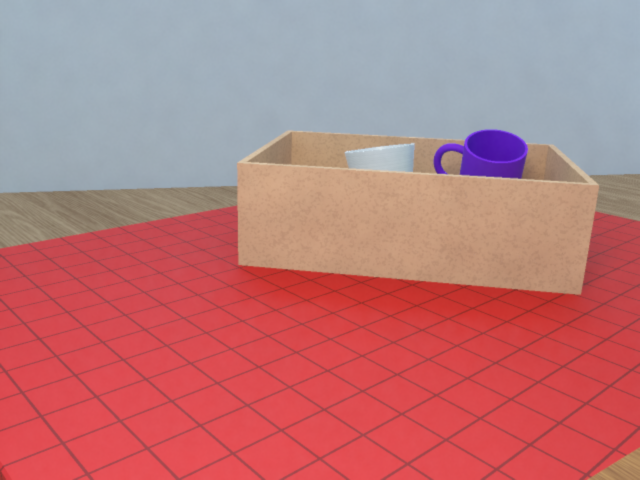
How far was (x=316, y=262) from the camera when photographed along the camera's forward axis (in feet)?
2.360

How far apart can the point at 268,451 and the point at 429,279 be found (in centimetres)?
34.4

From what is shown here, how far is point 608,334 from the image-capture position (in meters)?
0.589

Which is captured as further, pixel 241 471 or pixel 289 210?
pixel 289 210

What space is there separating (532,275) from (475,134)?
0.701 feet

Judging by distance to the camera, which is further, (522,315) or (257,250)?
(257,250)

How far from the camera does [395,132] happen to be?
154.10 inches

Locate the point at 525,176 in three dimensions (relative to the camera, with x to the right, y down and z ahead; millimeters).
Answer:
(291, -90, 898)

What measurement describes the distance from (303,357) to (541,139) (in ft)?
13.168

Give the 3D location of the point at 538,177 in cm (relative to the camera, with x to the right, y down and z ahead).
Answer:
(30.9, -8.8, 89.5)

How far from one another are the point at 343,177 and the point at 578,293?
28.1 centimetres

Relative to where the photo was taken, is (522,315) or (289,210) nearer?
(522,315)

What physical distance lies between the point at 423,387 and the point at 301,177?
0.290m

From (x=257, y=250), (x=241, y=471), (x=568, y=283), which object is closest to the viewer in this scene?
(x=241, y=471)

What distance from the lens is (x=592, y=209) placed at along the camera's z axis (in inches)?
25.61

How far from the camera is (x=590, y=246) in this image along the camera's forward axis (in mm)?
841

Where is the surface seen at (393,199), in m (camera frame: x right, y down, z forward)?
(0.079, -0.044, 0.682)

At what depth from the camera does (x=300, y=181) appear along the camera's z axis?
694mm

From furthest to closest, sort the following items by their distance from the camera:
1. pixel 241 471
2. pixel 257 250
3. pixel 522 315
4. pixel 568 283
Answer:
pixel 257 250
pixel 568 283
pixel 522 315
pixel 241 471

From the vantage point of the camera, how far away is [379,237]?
2.289 feet

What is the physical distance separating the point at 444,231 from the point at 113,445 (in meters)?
0.408

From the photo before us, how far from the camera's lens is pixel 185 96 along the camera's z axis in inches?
139.32

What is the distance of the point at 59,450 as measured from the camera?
405mm
